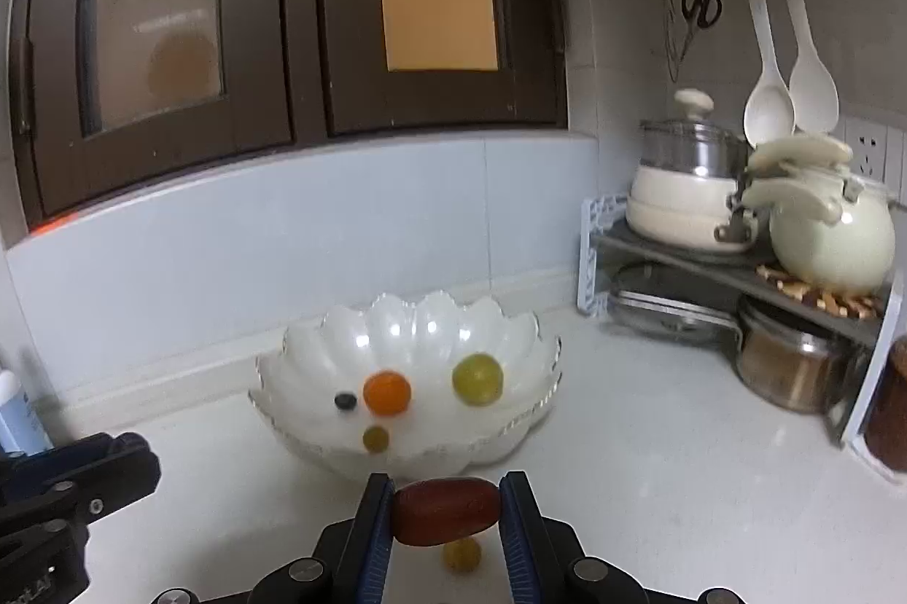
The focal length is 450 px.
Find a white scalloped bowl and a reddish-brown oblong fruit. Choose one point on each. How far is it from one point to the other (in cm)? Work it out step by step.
White scalloped bowl: pixel (348, 338), depth ≈ 49.9 cm
Reddish-brown oblong fruit: pixel (433, 512), depth ≈ 11.0 cm
Gap across the image ≈ 12.6 cm
Depth gap = 49.9 - 11.0 = 38.9 cm
Distance = √(gap across the image² + depth gap²) = √(12.6² + 38.9²) = 40.9 cm
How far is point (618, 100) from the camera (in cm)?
54.2
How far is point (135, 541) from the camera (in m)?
0.293
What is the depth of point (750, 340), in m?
0.413
